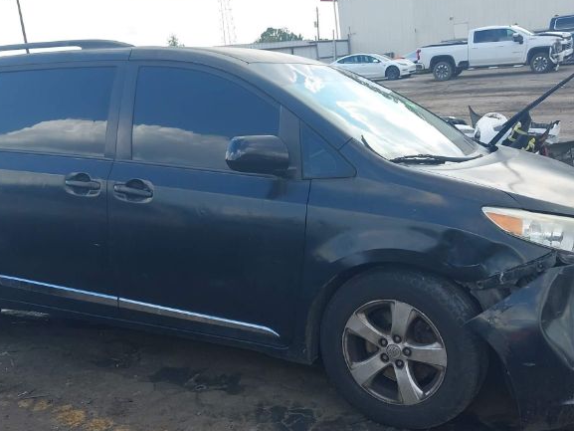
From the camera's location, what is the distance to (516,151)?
4.47 metres

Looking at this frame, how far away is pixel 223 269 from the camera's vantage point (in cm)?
377

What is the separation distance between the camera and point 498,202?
3286mm

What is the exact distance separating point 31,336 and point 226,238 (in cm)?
211

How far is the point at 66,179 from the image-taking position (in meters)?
4.16

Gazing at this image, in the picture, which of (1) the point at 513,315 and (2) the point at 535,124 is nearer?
(1) the point at 513,315

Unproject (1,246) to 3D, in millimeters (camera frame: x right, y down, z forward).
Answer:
(-1788, 192, 4494)

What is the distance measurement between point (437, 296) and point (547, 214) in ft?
2.00

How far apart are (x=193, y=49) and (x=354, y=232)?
154 centimetres

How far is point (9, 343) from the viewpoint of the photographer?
16.1 ft

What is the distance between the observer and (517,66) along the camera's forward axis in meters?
32.7

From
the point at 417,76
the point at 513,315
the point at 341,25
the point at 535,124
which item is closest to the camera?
the point at 513,315

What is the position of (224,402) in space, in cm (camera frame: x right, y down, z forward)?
(-34, 102, 390)

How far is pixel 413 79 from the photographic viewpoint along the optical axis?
34.7 meters

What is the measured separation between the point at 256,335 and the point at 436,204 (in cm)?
116

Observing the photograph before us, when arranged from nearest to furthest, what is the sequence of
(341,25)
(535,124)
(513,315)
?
1. (513,315)
2. (535,124)
3. (341,25)

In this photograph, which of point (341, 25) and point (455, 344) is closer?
point (455, 344)

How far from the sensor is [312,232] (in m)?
3.52

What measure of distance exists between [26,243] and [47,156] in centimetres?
55

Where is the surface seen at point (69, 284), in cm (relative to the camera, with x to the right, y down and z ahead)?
(-130, 41, 430)

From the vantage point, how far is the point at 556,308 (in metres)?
3.09

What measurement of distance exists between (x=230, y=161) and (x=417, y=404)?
1.45 metres
